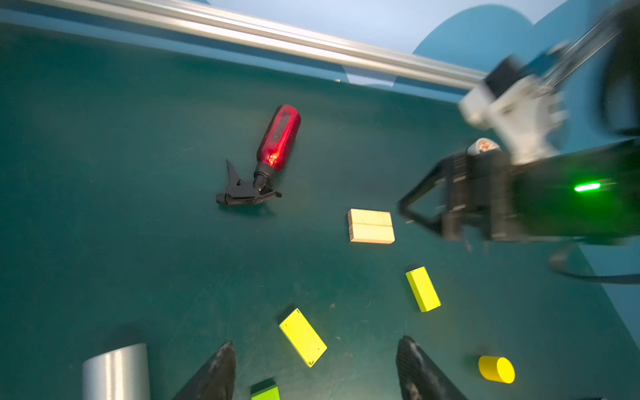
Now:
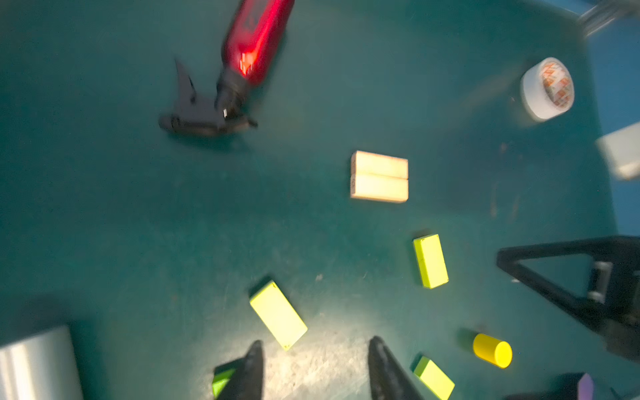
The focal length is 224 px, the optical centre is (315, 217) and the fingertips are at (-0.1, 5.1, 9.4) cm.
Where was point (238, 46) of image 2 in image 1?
[268, 151]
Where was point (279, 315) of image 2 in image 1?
[303, 336]
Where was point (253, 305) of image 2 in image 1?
[282, 328]
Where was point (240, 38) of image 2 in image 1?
[269, 146]
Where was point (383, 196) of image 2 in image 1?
[375, 239]
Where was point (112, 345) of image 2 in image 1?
[173, 364]
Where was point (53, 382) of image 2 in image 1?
[136, 384]
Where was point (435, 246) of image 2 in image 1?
[424, 276]
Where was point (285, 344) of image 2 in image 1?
[309, 361]
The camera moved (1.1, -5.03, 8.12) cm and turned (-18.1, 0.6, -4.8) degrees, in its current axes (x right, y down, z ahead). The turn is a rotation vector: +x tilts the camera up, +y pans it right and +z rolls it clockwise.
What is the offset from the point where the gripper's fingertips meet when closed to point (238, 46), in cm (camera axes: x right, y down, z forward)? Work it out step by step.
Same point in image 1: (268, 151)
Lens distortion: small
Corrected for the turn = (268, 151) rotated by (18.1, -0.6, 4.8) degrees = (267, 58)
Parallax in x = 267 − 238 = 29 px
Pixels from centre = 267 − 315 = -48 px
Depth = (focal length × move right − pixels from centre × move ahead) / parallax = (224 × 1.1 − (-48) × 8.12) / 29 = (246.4 − (-389.76)) / 29 = 636.16 / 29 = 21.9 cm
Right of the camera ≈ -7.6 cm
Down from the camera ≈ -15.8 cm
From the fingertips = (right, down, depth) − fingertips = (-7.6, -15.8, 21.9) − (-0.1, 5.1, 9.4) = (-7.5, -20.9, 12.5) cm
Between the fingers? no
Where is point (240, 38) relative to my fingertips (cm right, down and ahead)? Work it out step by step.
Same point in image 1: (269, 146)
Lens distortion: small
Corrected for the turn = (269, 146) rotated by (18.1, -0.6, 4.8) degrees = (269, 51)
Parallax in x = 269 − 240 = 29 px
Pixels from centre = 269 − 315 = -46 px
Depth = (focal length × move right − pixels from centre × move ahead) / parallax = (224 × 1.1 − (-46) × 8.12) / 29 = (246.4 − (-373.52)) / 29 = 619.92 / 29 = 21.4 cm
Right of the camera ≈ -7.2 cm
Down from the camera ≈ -16.1 cm
From the fingertips = (right, down, depth) − fingertips = (-7.2, -16.1, 21.4) − (-0.1, 5.1, 9.4) = (-7.1, -21.2, 12.0) cm
Between the fingers? no
